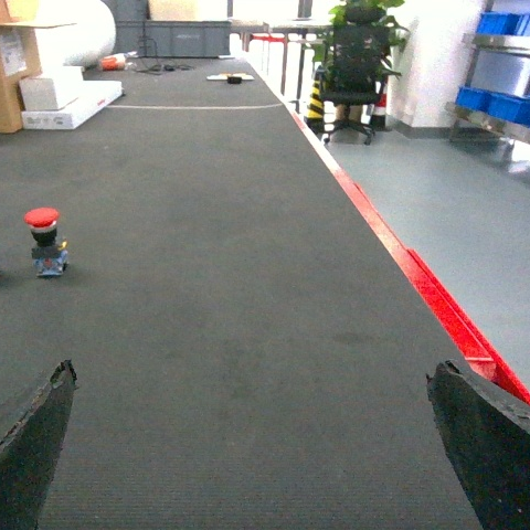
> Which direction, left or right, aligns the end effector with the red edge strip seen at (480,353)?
Looks like right.
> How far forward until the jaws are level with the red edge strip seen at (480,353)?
10 inches or so.
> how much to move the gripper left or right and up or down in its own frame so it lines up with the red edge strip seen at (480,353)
Move 10 inches to the right and 9 inches down.
